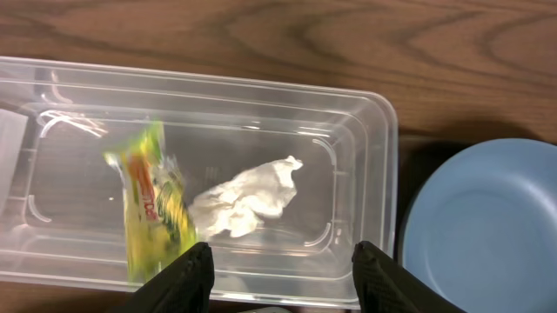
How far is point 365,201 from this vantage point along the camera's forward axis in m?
0.253

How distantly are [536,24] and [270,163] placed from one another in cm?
32.9

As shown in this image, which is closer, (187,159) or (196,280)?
(196,280)

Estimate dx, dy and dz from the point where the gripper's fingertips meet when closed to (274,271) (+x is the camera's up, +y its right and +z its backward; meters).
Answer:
(-0.072, -0.004, -0.165)

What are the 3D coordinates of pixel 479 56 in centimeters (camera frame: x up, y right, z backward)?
(10.8, 21.4, -30.1)

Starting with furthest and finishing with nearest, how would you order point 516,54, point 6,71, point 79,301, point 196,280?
point 516,54, point 6,71, point 79,301, point 196,280

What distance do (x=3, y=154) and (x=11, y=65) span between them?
0.093 m

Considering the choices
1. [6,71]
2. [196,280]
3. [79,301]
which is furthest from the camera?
[6,71]

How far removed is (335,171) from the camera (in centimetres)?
27.5

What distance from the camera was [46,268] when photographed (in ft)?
0.851

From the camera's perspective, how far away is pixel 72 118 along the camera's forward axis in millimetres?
279

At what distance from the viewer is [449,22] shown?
0.306 m

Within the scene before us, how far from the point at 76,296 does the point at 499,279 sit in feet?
1.296

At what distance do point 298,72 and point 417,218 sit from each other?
18.4cm

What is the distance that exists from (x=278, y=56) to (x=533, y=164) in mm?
262

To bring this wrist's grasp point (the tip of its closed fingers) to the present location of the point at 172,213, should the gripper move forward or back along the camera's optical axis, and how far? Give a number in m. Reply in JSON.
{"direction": "forward", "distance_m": 0.129}

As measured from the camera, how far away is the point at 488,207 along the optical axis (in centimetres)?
27.5

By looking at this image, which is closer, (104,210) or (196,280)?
(196,280)

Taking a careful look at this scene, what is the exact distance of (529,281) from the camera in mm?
266

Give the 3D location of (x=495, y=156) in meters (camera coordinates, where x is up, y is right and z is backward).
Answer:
(0.000, 0.196, -0.255)

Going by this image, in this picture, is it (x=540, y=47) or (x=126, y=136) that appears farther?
(x=540, y=47)

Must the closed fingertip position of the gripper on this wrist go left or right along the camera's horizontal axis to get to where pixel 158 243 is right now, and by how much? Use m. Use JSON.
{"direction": "left", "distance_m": 0.090}

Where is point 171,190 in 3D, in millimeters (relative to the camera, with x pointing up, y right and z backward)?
(-28, -89, -232)

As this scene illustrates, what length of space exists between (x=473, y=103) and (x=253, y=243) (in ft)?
0.872

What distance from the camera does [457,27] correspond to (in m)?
0.305

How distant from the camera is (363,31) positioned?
302mm

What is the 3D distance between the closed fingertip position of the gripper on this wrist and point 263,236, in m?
0.172
